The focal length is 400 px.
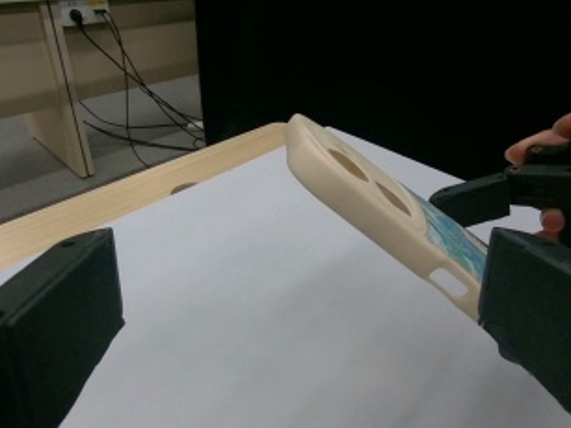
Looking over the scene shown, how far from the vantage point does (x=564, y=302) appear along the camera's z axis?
7.2 centimetres

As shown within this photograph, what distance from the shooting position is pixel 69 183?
5.453ft

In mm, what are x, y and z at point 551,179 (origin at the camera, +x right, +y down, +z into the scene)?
(128, -17, 199)

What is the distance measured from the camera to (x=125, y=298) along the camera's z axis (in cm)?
31.7

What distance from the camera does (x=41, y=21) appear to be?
1297mm

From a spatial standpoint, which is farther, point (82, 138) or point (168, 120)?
point (168, 120)

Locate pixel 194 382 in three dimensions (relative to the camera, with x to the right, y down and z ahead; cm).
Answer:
(-6.1, 11.2, 26.4)

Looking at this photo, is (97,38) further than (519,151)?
Yes

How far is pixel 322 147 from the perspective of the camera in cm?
13.5

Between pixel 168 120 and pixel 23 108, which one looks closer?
pixel 23 108

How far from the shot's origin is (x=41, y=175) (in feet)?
5.58

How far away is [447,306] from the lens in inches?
13.33

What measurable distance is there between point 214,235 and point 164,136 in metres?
1.74

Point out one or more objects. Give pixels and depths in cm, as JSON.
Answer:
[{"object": "case", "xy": [376, 201], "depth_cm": 13.0}]

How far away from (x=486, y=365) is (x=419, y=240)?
8.42 inches

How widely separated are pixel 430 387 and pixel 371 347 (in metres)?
0.05

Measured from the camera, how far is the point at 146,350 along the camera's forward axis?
280mm

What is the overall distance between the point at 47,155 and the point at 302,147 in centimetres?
206.4
